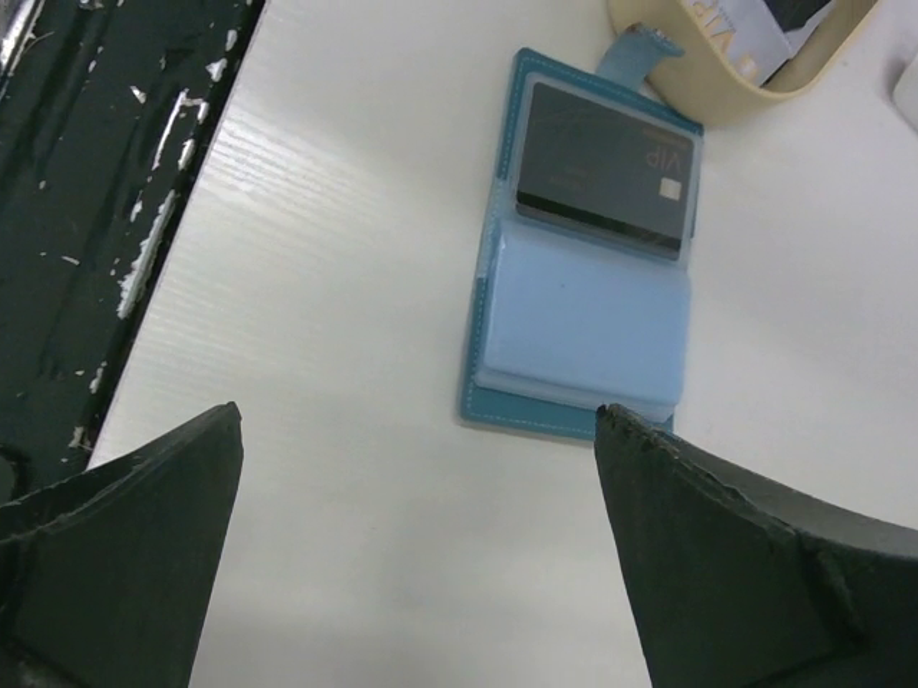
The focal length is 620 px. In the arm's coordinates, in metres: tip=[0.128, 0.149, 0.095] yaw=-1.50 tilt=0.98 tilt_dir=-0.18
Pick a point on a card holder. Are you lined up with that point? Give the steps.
Card holder: pixel (580, 285)
Going straight down, the gripper lands at: (335, 402)
Error right in the image: about 0.099 m
Error up in the image: about 0.048 m
Image right, in the arm's axes = (cos(yaw), sin(yaw)) = (cos(-1.50), sin(-1.50)) = (0.071, -0.997)
Image up, in the arm's axes = (-sin(yaw), cos(yaw)) = (0.997, 0.071)
Move = error right * image right + error up * image up = 0.099 * (0.071, -0.997) + 0.048 * (0.997, 0.071) = (0.055, -0.095) m
New position = tip + move = (0.128, 0.149) + (0.055, -0.095) = (0.183, 0.054) m
Distance to move = sqrt(0.055^2 + (-0.095)^2) = 0.110 m
Lined up (within 0.02 m)? 0.110 >= 0.02, so no
